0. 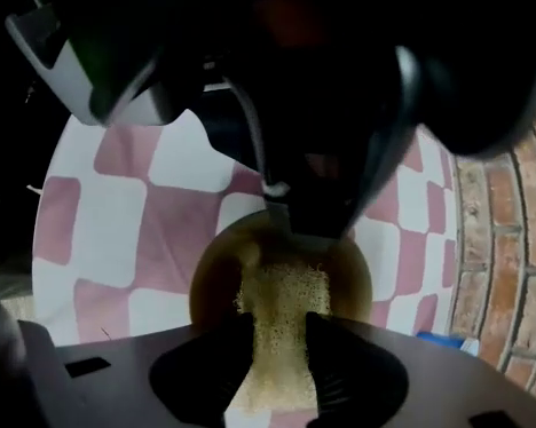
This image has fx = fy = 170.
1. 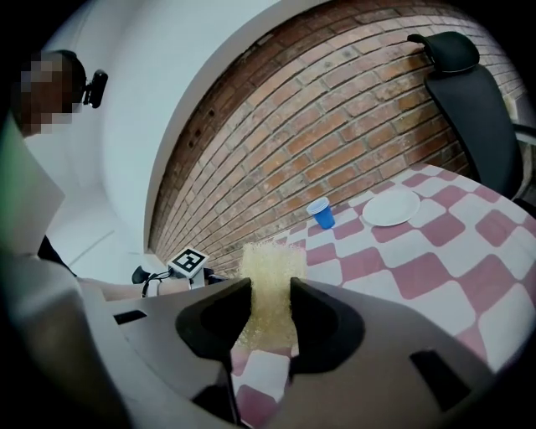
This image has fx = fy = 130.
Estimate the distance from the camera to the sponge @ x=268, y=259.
The depth is 11.3 centimeters.
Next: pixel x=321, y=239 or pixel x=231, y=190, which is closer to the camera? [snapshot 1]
Should be pixel x=321, y=239.
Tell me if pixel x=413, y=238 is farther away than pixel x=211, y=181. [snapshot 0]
Yes
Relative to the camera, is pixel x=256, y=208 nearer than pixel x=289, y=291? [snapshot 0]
No
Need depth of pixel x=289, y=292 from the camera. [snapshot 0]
Estimated at 10.7 centimeters.
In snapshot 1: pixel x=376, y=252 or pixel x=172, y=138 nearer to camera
Pixel x=376, y=252.
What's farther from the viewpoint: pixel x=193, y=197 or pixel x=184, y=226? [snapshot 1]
That's pixel x=184, y=226.
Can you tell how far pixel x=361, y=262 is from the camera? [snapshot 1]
About 22.0 centimeters from the camera.
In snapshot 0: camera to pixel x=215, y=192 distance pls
That's 14.8 centimeters.
